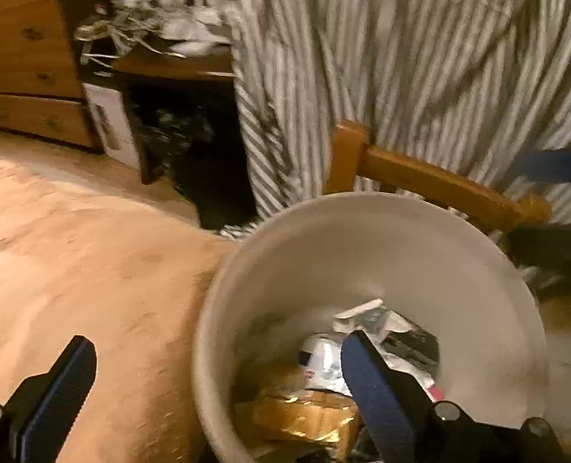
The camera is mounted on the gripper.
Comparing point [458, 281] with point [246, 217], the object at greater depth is point [246, 217].
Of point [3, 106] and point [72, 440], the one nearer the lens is point [72, 440].
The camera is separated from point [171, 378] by 22 centimeters.
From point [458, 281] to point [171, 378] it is 26 centimeters.
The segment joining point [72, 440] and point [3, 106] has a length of 160 centimeters.
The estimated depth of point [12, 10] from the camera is 78 centimeters.
